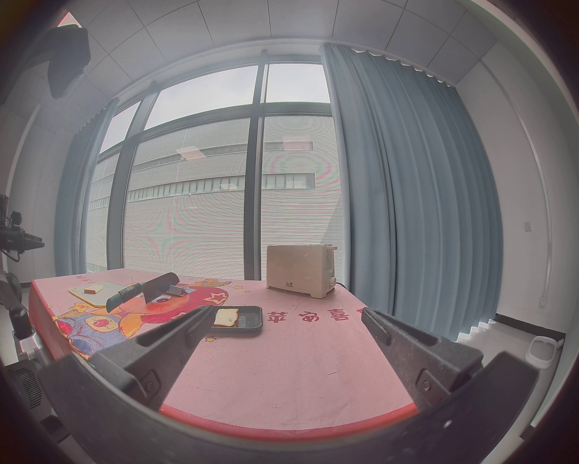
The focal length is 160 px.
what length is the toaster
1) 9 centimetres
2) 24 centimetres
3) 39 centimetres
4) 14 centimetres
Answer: 2) 24 centimetres
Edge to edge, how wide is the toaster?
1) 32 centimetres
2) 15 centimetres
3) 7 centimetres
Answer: 2) 15 centimetres
